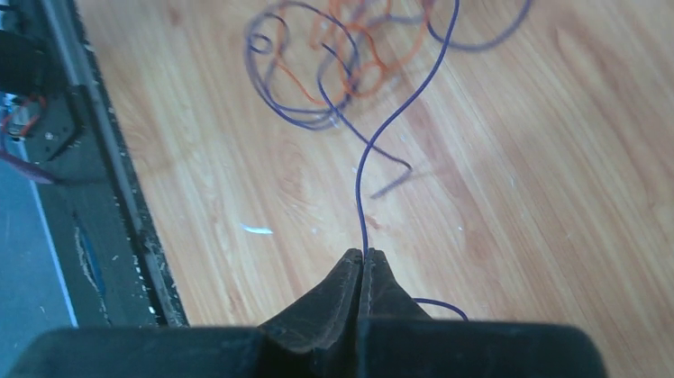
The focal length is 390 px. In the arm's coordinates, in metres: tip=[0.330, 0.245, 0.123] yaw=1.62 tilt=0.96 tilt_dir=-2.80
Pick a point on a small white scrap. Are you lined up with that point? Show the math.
Small white scrap: pixel (253, 229)
Where the gripper would land if lowered vertically: (431, 246)
Offset right in the picture: about -0.147 m
Offset up in the picture: about 0.010 m
Picture right, in the arm's axes = (cos(yaw), sin(yaw)) = (cos(1.62), sin(1.62)) = (-0.049, 0.999)
Picture up, in the arm's axes = (-sin(yaw), cos(yaw)) = (-0.999, -0.049)
Move = offset right * picture right + offset up * picture up = -0.147 * (-0.049, 0.999) + 0.010 * (-0.999, -0.049) = (-0.003, -0.147) m
New position = tip + move = (0.330, 0.245) + (-0.003, -0.147) = (0.327, 0.098) m
Length of the move = sqrt((-0.003)^2 + (-0.147)^2) = 0.147 m
Lined up (within 0.02 m)? 0.147 >= 0.02, so no
